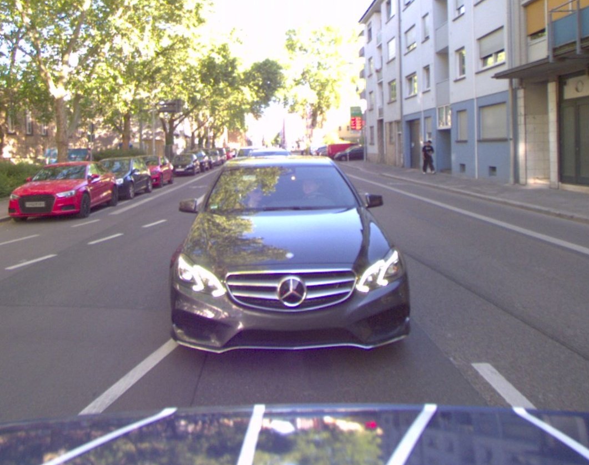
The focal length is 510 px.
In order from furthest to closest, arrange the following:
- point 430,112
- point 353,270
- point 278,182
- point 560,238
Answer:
point 430,112, point 560,238, point 278,182, point 353,270

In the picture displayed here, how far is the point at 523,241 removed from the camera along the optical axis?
30.9 feet

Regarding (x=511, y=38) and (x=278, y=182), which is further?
(x=511, y=38)

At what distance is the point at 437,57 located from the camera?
83.6ft

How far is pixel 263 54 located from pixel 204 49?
635 inches

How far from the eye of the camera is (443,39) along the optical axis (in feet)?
79.7

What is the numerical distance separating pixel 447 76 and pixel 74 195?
2039cm

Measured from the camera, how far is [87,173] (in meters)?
13.0

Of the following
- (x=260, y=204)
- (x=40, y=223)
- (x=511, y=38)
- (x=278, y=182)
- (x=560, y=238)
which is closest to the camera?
(x=278, y=182)

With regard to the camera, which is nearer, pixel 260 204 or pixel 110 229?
pixel 260 204

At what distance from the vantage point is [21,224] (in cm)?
1222

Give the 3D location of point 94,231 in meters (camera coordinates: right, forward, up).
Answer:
(-4.44, 10.99, 0.06)

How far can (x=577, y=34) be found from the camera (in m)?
11.7

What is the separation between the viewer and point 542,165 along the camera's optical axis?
1736 centimetres

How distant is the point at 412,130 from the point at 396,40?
6.43 m

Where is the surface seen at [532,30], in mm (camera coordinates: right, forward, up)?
(7743, 16259, 6627)

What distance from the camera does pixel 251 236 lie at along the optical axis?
14.5ft

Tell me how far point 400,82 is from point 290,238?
3054 cm

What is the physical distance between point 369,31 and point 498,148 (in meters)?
26.0

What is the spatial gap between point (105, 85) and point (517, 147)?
2281cm

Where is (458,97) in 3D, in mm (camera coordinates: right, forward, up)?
(7345, 22707, 6138)

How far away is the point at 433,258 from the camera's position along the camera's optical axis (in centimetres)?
783

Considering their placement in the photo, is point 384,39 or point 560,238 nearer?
point 560,238
